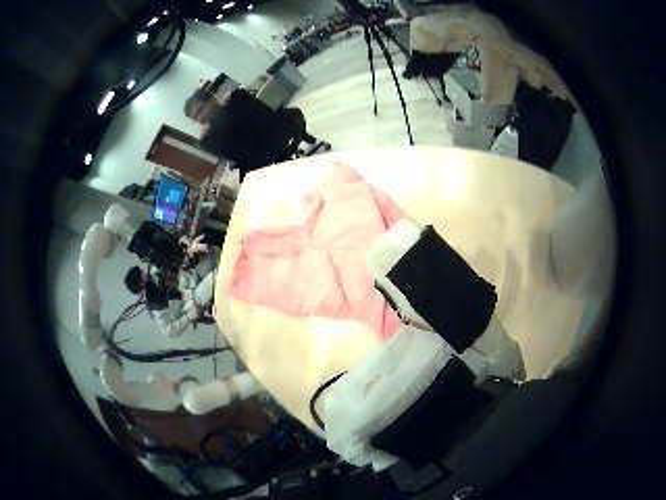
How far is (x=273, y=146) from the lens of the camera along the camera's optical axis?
1.065 meters

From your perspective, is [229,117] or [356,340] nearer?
[356,340]

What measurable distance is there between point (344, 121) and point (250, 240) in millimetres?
1664

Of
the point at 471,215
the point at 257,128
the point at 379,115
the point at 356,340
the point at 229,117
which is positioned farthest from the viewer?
the point at 379,115

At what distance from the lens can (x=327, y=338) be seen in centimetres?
30.7

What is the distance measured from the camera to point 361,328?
274 mm

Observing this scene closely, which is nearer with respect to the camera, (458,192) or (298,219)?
(458,192)

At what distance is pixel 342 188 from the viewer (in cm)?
32.6

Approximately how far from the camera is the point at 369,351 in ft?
0.839

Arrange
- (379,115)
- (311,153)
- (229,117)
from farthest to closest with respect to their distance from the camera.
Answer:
(311,153)
(379,115)
(229,117)

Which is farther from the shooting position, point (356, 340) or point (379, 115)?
point (379, 115)

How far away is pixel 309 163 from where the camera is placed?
43.7cm

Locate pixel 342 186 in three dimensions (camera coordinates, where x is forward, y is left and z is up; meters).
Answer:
(0.329, -0.031, 0.129)

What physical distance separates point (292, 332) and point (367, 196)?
35.9cm

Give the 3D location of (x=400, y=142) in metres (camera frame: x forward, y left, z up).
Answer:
(1.030, -0.571, 0.813)

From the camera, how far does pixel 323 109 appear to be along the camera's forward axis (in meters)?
1.667

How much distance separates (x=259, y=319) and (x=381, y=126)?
5.387 ft

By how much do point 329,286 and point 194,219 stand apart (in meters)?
1.398

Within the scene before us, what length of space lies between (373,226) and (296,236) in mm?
196

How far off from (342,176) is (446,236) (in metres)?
0.244

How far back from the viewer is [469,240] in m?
0.198

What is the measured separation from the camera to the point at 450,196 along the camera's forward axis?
0.734ft

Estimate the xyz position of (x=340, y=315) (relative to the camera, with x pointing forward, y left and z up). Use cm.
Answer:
(27.0, -2.2, -12.6)
